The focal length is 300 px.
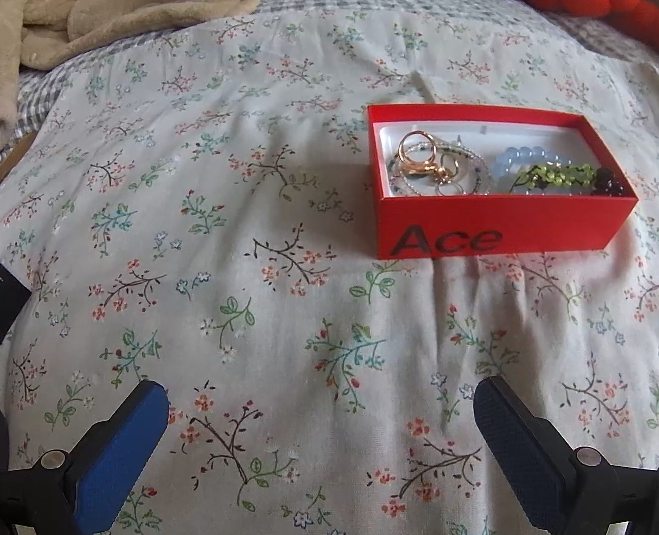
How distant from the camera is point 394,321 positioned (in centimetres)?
20.5

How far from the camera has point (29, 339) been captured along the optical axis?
0.201 m

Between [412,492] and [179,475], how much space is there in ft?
0.389

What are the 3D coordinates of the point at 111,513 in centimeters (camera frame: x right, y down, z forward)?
(-5.3, 6.0, 6.0)

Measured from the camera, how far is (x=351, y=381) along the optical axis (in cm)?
18.5

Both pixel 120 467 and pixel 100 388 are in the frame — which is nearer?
pixel 120 467

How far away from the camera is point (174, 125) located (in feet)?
1.088

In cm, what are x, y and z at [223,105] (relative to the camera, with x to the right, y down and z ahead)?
(-11.3, -17.4, 34.9)

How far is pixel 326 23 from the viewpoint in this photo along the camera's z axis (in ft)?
1.279

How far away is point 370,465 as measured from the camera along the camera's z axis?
158 mm

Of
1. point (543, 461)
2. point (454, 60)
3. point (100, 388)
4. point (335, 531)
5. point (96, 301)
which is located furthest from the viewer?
point (454, 60)

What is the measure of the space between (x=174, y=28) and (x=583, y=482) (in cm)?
61.3

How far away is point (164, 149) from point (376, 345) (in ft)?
0.853

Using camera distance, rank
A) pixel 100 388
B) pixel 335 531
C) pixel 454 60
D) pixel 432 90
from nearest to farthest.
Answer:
pixel 335 531 → pixel 100 388 → pixel 432 90 → pixel 454 60

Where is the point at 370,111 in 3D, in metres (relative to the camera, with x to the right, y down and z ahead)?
(0.028, -0.107, 0.229)

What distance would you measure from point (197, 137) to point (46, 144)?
307 mm

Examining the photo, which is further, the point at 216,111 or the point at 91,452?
the point at 216,111

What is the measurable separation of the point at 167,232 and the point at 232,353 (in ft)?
0.365

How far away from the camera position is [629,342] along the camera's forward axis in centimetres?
17.2

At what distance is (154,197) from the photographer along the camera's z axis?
0.267 m

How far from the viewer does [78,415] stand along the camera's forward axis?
0.169 meters

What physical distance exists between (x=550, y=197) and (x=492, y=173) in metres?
0.048
